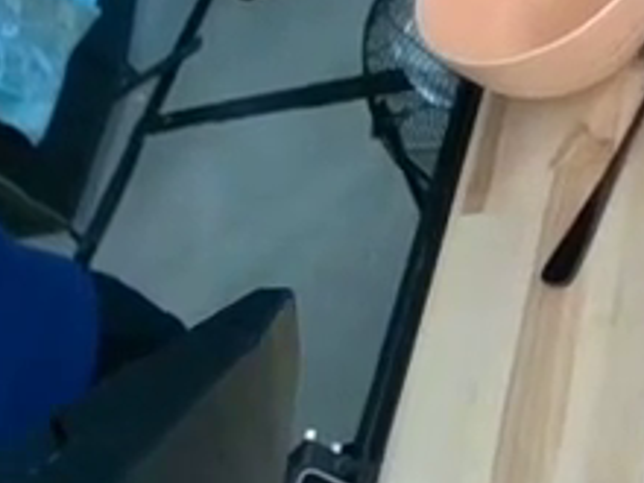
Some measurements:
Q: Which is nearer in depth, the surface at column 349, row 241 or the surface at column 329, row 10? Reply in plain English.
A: The nearer one is the surface at column 349, row 241.
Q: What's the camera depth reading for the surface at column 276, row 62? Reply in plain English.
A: I'd estimate 2.38 m.
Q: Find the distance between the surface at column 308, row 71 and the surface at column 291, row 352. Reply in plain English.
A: About 2.21 m, straight-line.
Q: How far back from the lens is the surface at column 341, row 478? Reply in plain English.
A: That's 0.47 m.
